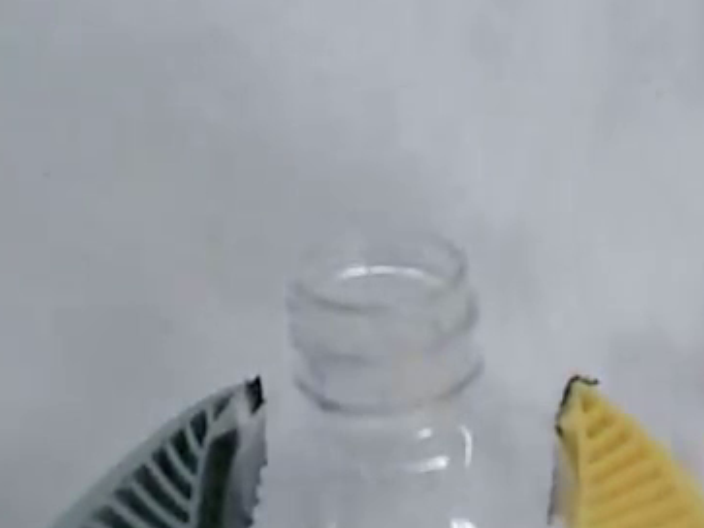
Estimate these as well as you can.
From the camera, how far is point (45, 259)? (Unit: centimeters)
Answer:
16 cm
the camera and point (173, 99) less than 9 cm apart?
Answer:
No
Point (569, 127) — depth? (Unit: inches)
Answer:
6 in
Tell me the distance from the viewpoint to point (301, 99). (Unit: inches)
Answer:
6 in
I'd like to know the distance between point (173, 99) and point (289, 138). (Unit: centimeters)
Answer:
2 cm
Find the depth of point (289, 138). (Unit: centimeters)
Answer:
15 cm
